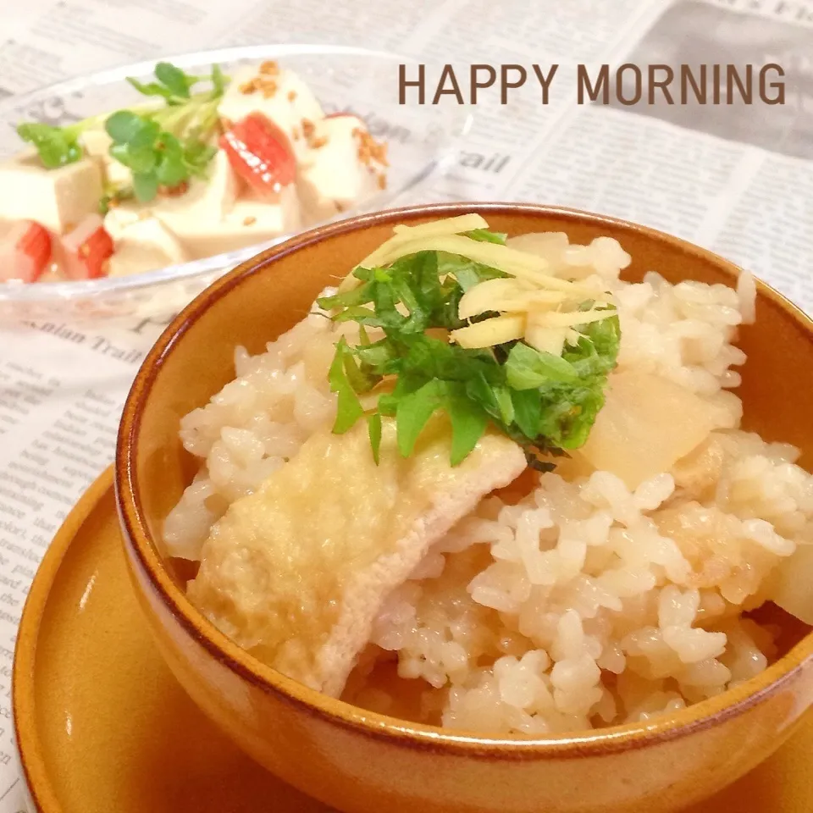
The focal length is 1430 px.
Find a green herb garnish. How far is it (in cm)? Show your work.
Location: (460, 372)
Edges: (318, 303), (602, 405)
Size in pixels = √((602 - 318)² + (405 - 303)²) = 302 px
Real size ≈ 4.2 cm
Distance from the camera = focal length · real size / size in pixels = 1430 · 4.2 / 302 = 19.9 cm
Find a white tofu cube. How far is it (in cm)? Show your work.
Location: (247, 224)
Edges: (186, 249), (298, 204)
Size in pixels = √((298 - 186)² + (249 - 204)²) = 121 px
Real size ≈ 3.1 cm
Distance from the camera = focal length · real size / size in pixels = 1430 · 3.1 / 121 = 36.6 cm
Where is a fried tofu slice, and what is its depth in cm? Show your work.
Location: (337, 542)
Edges: (223, 631), (489, 430)
Size in pixels = √((489 - 223)² + (631 - 430)²) = 333 px
Real size ≈ 4.4 cm
Distance from the camera = focal length · real size / size in pixels = 1430 · 4.4 / 333 = 18.9 cm
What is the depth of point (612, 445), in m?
0.200
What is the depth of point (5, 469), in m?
0.291
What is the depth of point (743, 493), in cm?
20.3
